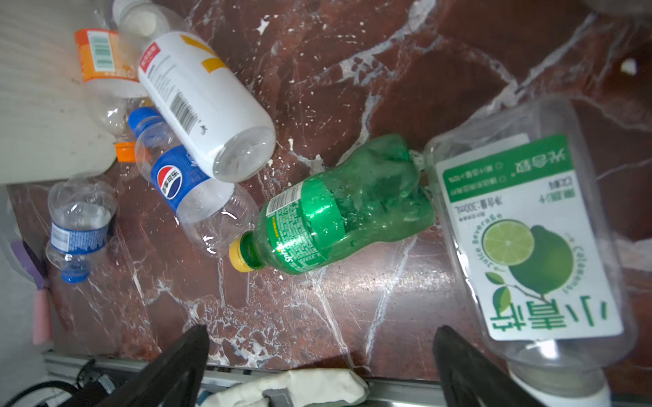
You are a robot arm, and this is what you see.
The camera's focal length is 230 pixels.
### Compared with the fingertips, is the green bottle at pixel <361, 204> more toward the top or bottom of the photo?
Top

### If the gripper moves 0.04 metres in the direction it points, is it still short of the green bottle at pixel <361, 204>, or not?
Yep

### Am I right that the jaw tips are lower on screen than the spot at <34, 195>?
Yep

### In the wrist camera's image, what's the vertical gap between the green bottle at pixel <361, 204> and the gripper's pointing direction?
Up by 0.029 metres

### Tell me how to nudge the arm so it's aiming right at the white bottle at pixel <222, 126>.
Left by 0.066 metres; up by 0.063 metres

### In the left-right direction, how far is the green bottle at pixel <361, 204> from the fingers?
Right by 0.024 metres

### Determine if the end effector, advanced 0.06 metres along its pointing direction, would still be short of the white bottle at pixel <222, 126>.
Yep

